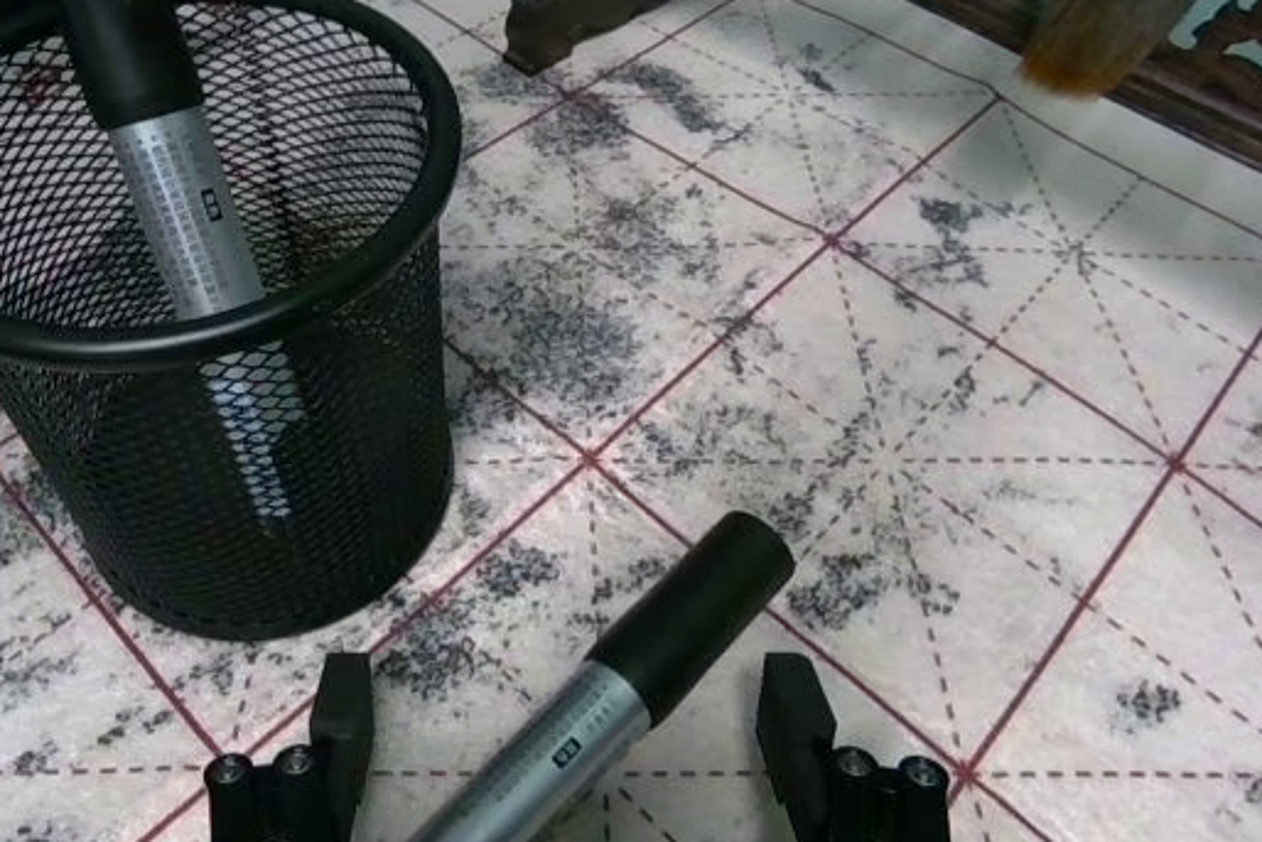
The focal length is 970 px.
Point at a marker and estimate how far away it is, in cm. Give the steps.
Pixel: (600, 713)
Edges: (547, 705), (610, 768)
Span in pixels = sqrt((610 - 547)^2 + (768 - 705)^2) = 89 px
Real span ≈ 1.6 cm
Depth = focal length * real span / span in pixels = 970 * 1.6 / 89 = 17.4 cm
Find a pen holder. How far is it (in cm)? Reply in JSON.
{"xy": [207, 425], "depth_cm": 14.3}
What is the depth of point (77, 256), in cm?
19.3
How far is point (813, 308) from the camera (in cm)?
25.6
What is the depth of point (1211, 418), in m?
0.24
